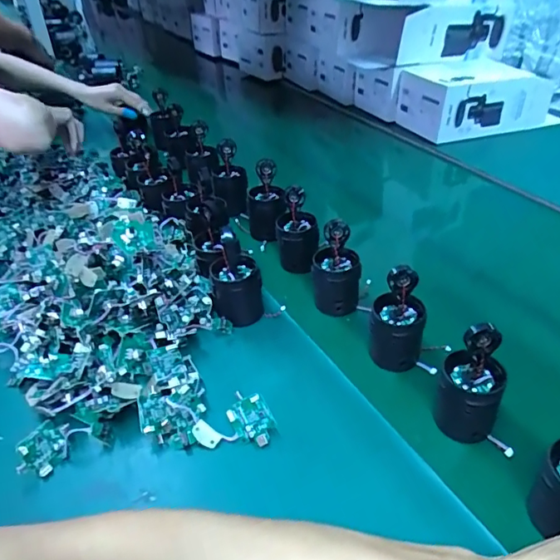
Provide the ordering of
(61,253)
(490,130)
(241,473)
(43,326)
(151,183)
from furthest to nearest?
(490,130) → (151,183) → (61,253) → (43,326) → (241,473)

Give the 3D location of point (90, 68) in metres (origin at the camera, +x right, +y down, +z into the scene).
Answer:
(-0.544, -0.610, 1.406)

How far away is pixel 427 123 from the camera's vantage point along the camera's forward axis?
1001mm

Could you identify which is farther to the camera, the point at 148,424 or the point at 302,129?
the point at 302,129

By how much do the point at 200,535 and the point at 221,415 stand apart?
6.29 inches

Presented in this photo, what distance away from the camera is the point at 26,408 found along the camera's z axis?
48.7 centimetres

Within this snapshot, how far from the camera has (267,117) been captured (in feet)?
4.631

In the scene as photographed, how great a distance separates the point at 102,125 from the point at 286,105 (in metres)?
0.536

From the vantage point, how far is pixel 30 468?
0.421 meters

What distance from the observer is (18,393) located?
0.502 m

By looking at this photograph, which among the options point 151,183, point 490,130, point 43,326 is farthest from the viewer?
point 490,130

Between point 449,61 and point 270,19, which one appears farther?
point 270,19

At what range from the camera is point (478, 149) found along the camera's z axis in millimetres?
1012

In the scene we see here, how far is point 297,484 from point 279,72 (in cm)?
125.6

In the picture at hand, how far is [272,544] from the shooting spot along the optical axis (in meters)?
0.297

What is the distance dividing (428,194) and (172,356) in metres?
0.829

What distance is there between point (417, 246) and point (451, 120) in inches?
16.12

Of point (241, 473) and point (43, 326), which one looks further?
point (43, 326)

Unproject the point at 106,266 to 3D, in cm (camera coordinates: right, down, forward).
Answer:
(-19.4, -1.5, 54.8)

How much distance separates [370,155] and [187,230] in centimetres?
70.7

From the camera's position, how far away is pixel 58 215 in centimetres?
68.9

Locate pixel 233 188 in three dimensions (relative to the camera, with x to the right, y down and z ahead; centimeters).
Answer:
(-7.1, -14.2, 74.9)

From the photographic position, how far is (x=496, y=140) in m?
1.014
